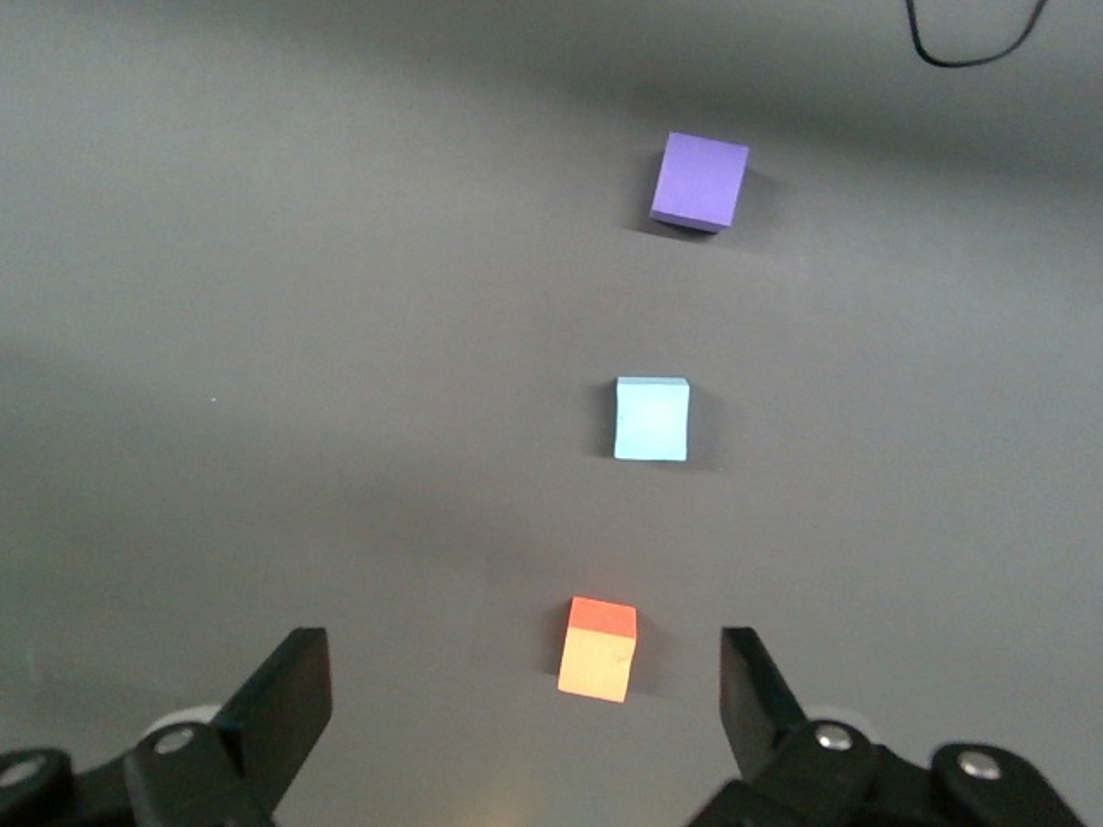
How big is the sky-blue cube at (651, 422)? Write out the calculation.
True size ≈ 6.7 cm
Endpoints: (650, 459), (653, 378)
Size in pixels = √((653 - 650)² + (459 - 378)²) = 81 px
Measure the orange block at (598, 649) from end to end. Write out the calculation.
True size ≈ 8.3 cm
Endpoints: (590, 697), (607, 603)
Size in pixels = √((607 - 590)² + (697 - 603)²) = 96 px
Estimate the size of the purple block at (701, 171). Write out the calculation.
True size ≈ 6.5 cm
Endpoints: (689, 226), (709, 140)
Size in pixels = √((709 - 689)² + (226 - 140)²) = 88 px
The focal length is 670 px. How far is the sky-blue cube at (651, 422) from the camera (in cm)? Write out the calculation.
Depth = focal length × true size / size in pixels = 670 × 6.7 / 81 = 55.4 cm
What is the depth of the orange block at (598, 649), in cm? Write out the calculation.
Depth = focal length × true size / size in pixels = 670 × 8.3 / 96 = 57.9 cm
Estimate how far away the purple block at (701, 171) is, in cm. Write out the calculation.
Depth = focal length × true size / size in pixels = 670 × 6.5 / 88 = 49.5 cm
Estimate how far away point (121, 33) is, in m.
0.597
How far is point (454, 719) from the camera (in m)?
0.675
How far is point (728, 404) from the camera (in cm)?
59.6
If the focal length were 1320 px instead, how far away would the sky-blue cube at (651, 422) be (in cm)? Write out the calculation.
Depth = focal length × true size / size in pixels = 1320 × 6.7 / 81 = 109.2 cm
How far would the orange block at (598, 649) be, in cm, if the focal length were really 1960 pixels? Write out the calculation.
Depth = focal length × true size / size in pixels = 1960 × 8.3 / 96 = 169.5 cm
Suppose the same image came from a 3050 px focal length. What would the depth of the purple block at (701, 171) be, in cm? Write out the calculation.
Depth = focal length × true size / size in pixels = 3050 × 6.5 / 88 = 225.3 cm
